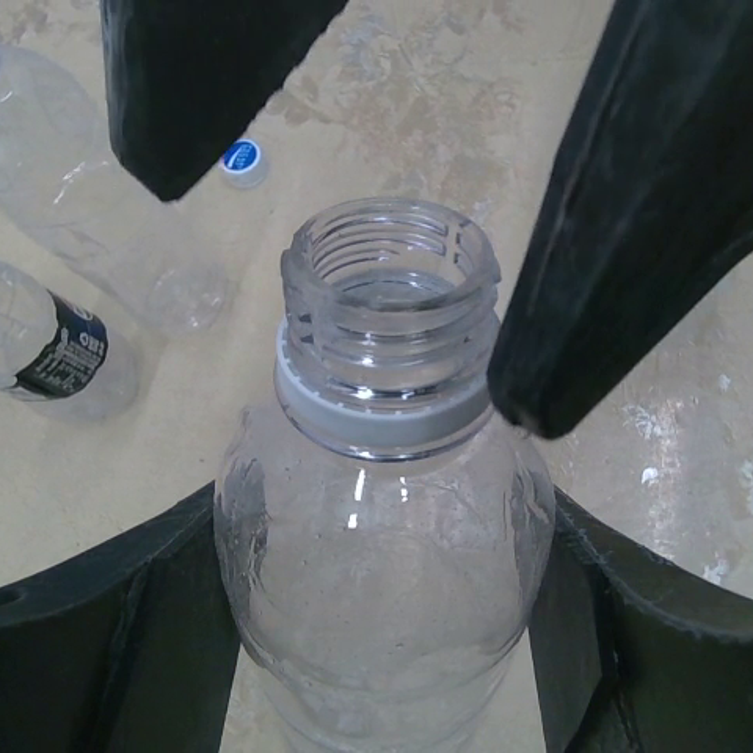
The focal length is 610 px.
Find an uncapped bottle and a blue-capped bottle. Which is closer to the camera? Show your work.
Uncapped bottle: at (383, 549), depth ≈ 8.2 cm
Blue-capped bottle: at (21, 127), depth ≈ 23.7 cm
Depths: 8.2 < 23.7
Closer: uncapped bottle
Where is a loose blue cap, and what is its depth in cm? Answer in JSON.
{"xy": [242, 157], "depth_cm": 41.4}
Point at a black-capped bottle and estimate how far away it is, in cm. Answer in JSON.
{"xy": [21, 336], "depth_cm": 28.8}
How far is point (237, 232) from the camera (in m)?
0.41
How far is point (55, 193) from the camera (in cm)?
26.2
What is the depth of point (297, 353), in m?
0.08
